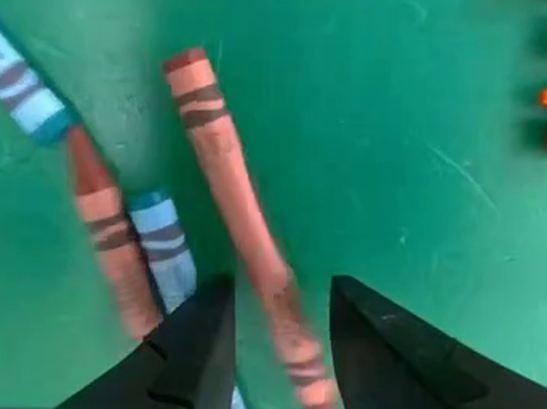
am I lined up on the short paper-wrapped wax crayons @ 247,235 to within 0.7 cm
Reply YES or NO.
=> NO.
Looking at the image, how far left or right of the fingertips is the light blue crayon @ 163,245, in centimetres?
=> left 2.6
